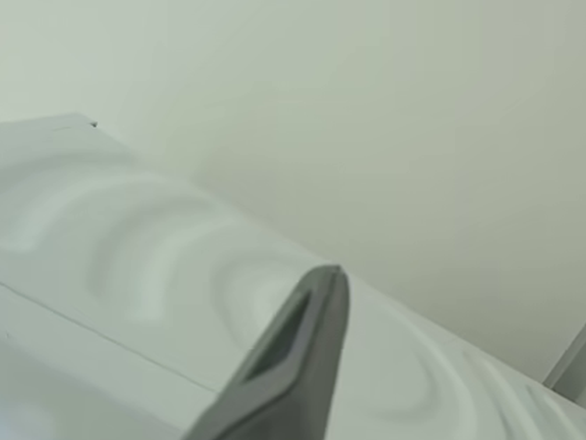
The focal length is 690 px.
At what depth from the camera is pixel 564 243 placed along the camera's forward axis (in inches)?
39.45

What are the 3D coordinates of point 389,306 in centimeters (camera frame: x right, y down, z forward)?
(11.8, 10.5, 84.8)

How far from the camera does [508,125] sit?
0.978 m

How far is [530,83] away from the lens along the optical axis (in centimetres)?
96.4

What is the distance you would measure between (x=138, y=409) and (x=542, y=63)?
0.777 m

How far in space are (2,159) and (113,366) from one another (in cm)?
28.6

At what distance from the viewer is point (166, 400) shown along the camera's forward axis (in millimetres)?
427

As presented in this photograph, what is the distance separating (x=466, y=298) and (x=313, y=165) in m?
0.306

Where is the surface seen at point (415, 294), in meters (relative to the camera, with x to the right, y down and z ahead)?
(0.183, 0.110, 1.039)

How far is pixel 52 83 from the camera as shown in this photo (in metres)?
1.042

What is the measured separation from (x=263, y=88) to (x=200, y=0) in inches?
5.38

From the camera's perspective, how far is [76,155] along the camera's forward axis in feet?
2.499

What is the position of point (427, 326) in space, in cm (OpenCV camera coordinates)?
(16.7, 13.2, 85.7)

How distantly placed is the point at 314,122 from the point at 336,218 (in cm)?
14.1

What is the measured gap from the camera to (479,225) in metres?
1.010

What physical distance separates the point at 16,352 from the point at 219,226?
1.260 ft

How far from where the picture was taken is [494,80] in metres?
0.970

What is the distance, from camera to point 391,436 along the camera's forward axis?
52.4 cm
